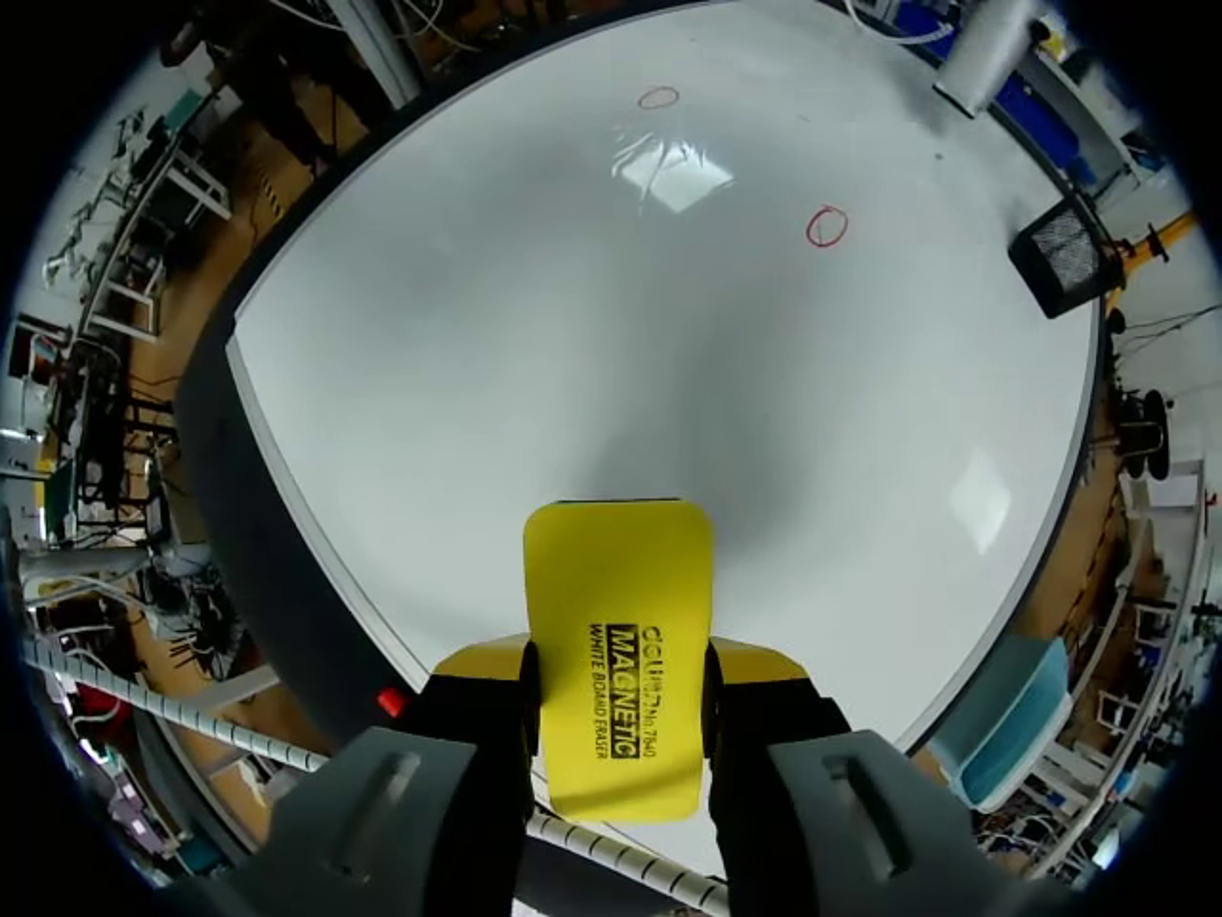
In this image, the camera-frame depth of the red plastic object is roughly 7 in.
